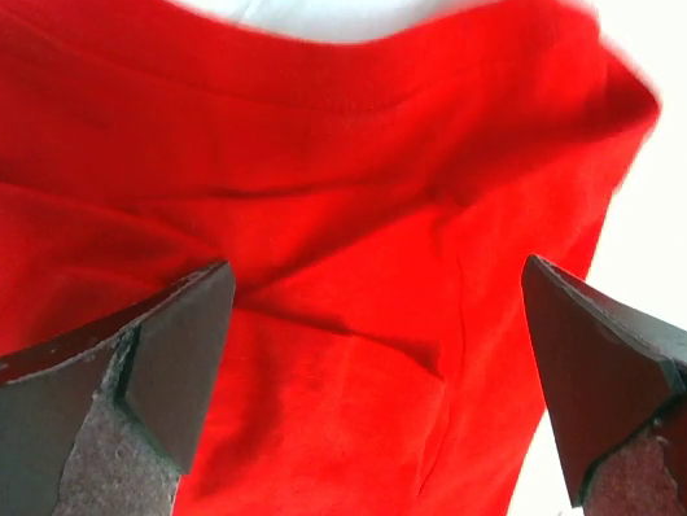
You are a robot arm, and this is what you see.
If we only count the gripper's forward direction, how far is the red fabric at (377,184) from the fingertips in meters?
Around 0.038 meters.
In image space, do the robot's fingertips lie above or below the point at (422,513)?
Above.
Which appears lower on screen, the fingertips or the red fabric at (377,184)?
The fingertips.
